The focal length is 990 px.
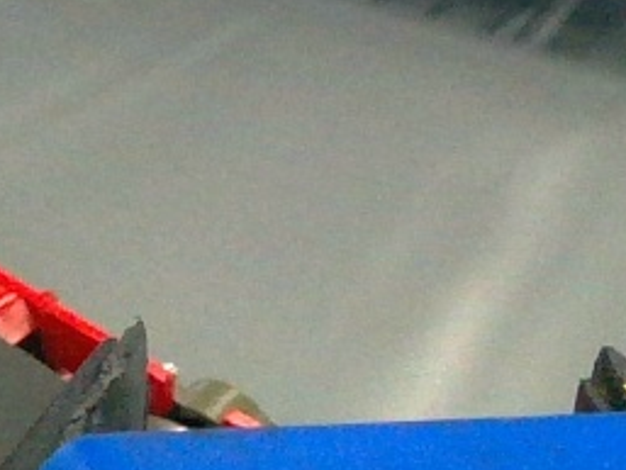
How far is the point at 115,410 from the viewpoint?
102 millimetres

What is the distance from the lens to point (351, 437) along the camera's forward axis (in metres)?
0.068

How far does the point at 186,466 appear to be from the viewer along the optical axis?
0.064 meters

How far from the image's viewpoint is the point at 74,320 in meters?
0.533

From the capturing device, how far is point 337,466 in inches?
2.56
